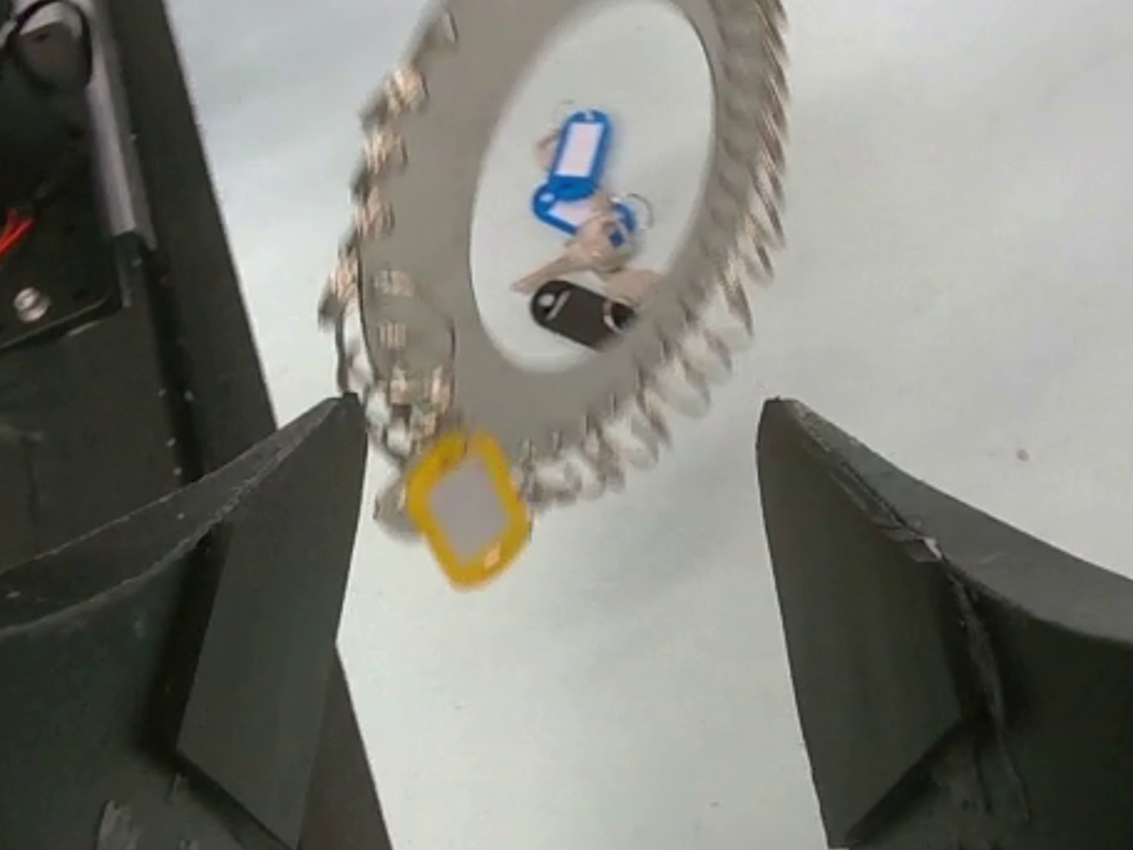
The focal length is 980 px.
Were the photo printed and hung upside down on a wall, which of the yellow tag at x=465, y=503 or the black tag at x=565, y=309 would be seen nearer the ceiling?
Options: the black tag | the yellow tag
the yellow tag
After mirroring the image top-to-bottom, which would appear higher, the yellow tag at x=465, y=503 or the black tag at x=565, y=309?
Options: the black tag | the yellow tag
the yellow tag
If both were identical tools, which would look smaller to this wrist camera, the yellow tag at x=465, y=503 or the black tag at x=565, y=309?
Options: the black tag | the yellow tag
the black tag
